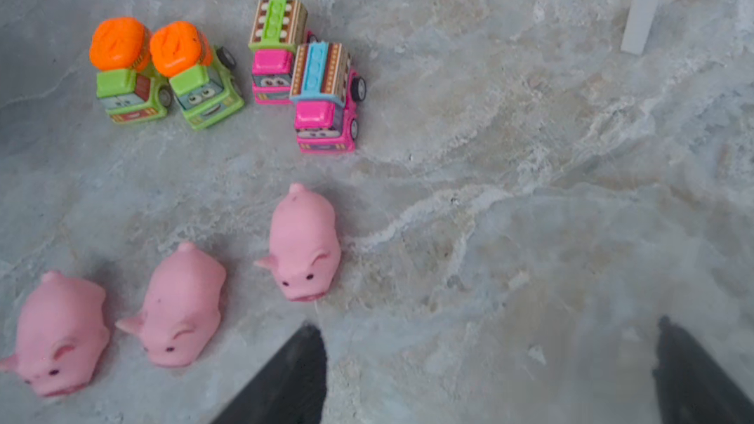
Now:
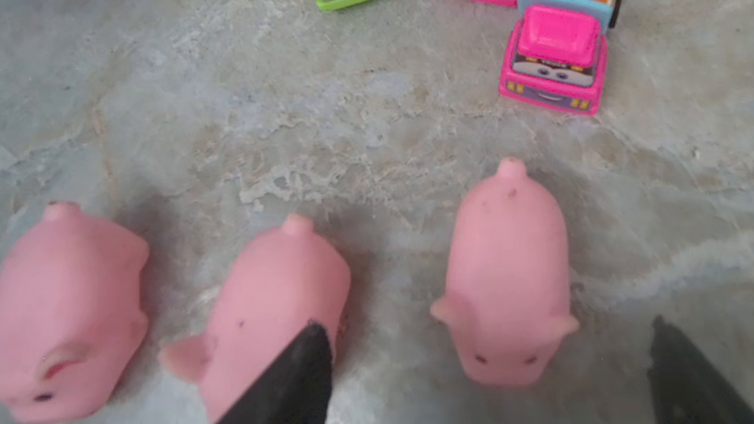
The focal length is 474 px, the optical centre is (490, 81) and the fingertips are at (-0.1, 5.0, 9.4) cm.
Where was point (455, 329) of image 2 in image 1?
[272, 273]
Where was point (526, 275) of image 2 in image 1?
[304, 235]
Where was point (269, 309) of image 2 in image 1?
[174, 290]
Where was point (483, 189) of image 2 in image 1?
[282, 201]
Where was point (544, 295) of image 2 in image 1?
[315, 243]
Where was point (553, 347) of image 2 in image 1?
[328, 271]
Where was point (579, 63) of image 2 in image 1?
[325, 126]
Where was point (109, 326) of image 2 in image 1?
[87, 330]
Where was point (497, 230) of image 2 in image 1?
[287, 218]
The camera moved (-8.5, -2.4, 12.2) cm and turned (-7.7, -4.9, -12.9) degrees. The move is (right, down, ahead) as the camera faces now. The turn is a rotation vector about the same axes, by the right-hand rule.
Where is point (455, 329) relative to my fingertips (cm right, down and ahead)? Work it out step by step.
Same point in image 1: (272, 273)
Lens distortion: small
Corrected for the turn = (272, 273) rotated by (7.7, 4.9, 12.9) degrees = (299, 153)
Disparity in y = 153 - 329 = -176 px
Pixels from centre = 153 - 81 = 72 px
Depth = (focal length * move down - pixels from centre * move ahead) / disparity = (474 * (-2.4) - 72 * 12.2) / (-176) = (-1137.6 - 878.4) / (-176) = -2016 / (-176) = 11.5 cm
Right of the camera: about -0.8 cm
Down from the camera: about 5.6 cm
Offset = (right, down, depth) - fingertips = (-0.8, 5.6, 11.5) - (-0.1, 5.0, 9.4) = (-0.7, 0.6, 2.1) cm
Between the fingers? no
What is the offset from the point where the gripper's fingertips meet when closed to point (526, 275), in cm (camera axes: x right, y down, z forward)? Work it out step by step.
Same point in image 1: (304, 235)
Lens distortion: small
Corrected for the turn = (304, 235) rotated by (7.7, 4.9, 12.9) degrees = (333, 126)
Disparity in x = 333 - 526 = -193 px
Pixels from centre = 333 - 490 = -157 px
Depth = (focal length * move right - pixels from centre * move ahead) / disparity = (474 * (-8.5) - (-157) * 12.2) / (-193) = (-4029 - (-1915.4)) / (-193) = -2113.6 / (-193) = 11.0 cm
Right of the camera: about 0.8 cm
Down from the camera: about 4.2 cm
Offset = (right, down, depth) - fingertips = (0.8, 4.2, 11.0) - (-0.1, 5.0, 9.4) = (0.9, -0.8, 1.6) cm
Between the fingers? no
